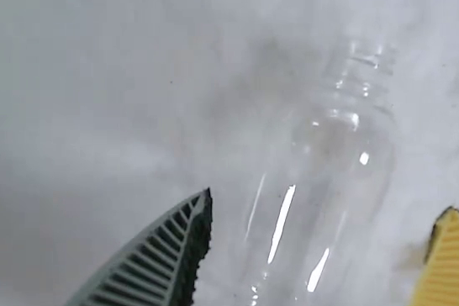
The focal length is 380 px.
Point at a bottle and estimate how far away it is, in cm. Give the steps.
Position in the image: (320, 190)
Endpoints: (259, 180), (371, 219)
Size in pixels = √((371 − 259)² + (219 − 180)²) = 119 px
True size ≈ 4.5 cm
Depth = focal length × true size ÷ size in pixels = 380 × 4.5 ÷ 119 = 14.4 cm
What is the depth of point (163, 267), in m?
0.094
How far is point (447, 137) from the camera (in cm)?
13.7
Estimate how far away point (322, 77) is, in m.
0.132
